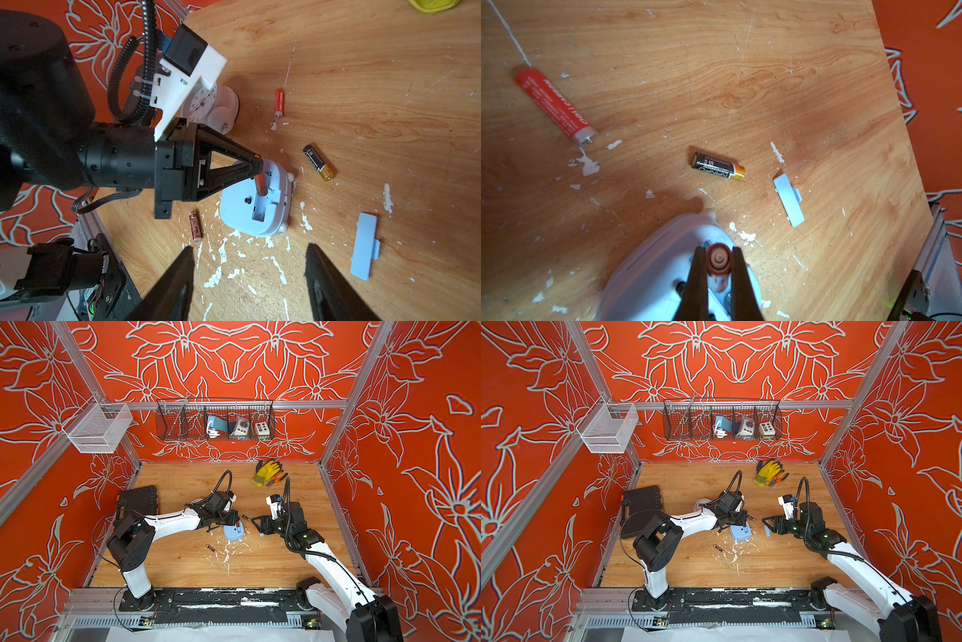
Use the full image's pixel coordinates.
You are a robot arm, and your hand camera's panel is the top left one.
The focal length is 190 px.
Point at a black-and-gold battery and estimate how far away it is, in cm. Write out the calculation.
Pixel: (320, 162)
Edges: (305, 146), (331, 179)
Apparent span = √((331 - 305)² + (179 - 146)²) = 42 px
Real span ≈ 5.0 cm
Depth = focal length × real span / apparent span = 190 × 5.0 / 42 = 22.6 cm
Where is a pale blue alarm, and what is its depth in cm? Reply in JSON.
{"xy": [238, 213], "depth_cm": 24.1}
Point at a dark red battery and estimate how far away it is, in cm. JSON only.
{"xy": [195, 225], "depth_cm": 31.6}
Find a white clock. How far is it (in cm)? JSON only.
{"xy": [203, 101], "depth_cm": 37.4}
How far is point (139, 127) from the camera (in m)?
0.179
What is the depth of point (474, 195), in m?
0.165
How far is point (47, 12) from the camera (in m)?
0.508
